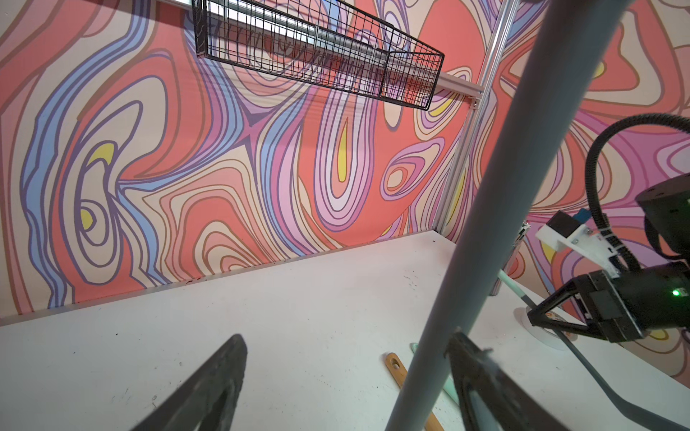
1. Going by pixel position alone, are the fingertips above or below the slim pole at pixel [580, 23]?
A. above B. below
B. below
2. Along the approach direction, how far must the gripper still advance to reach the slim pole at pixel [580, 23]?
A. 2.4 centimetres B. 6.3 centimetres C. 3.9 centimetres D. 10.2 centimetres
A. 2.4 centimetres
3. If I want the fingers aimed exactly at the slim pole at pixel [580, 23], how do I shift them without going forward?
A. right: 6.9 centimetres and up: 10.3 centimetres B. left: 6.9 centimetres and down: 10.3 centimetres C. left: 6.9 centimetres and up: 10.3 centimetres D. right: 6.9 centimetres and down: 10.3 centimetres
A. right: 6.9 centimetres and up: 10.3 centimetres
